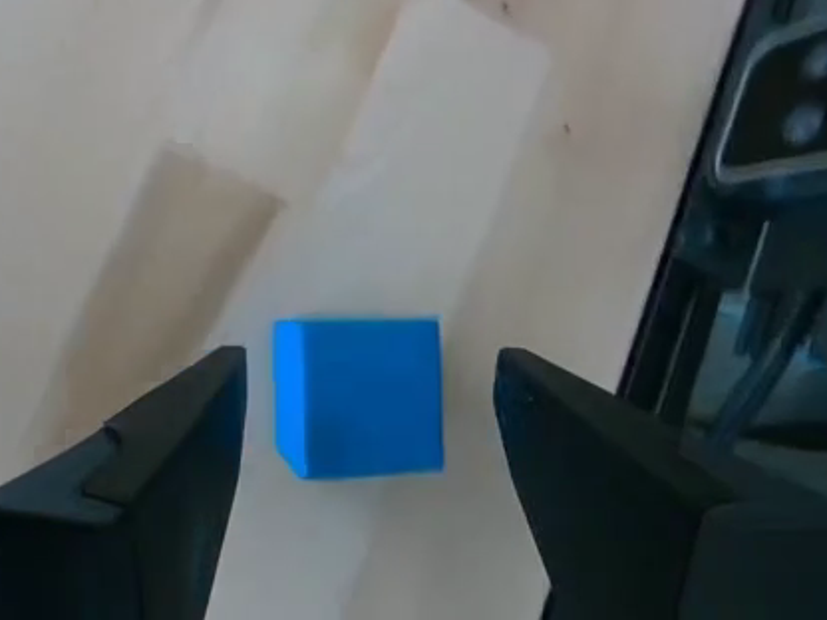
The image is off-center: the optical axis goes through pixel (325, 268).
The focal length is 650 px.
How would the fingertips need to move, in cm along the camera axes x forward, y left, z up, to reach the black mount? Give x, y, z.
(3.5, -10.4, 6.3)

